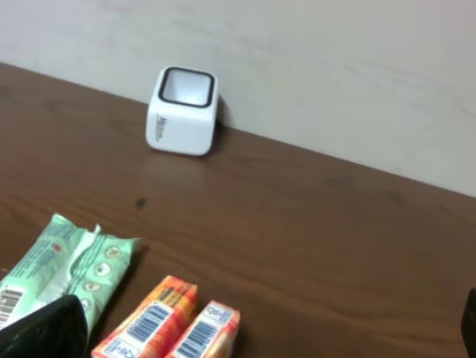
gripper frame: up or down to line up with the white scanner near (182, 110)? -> down
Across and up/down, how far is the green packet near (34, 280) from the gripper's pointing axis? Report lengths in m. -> 0.161 to the left; 0.092 down
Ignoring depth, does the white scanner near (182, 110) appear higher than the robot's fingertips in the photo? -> Yes.
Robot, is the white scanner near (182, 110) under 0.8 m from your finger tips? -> Yes.
